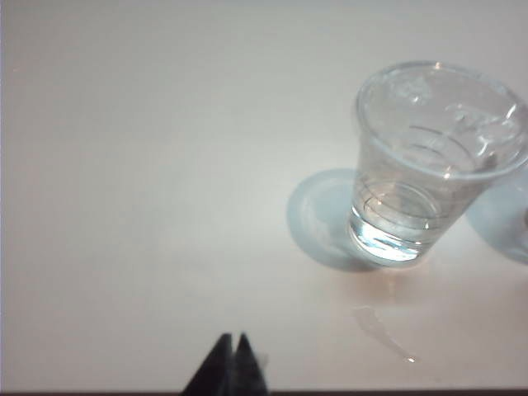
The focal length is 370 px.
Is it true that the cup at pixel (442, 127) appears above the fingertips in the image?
yes
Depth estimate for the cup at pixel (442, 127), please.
8.0 inches
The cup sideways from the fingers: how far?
3.9 inches right
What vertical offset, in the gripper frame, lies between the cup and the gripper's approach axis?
0.6 inches up
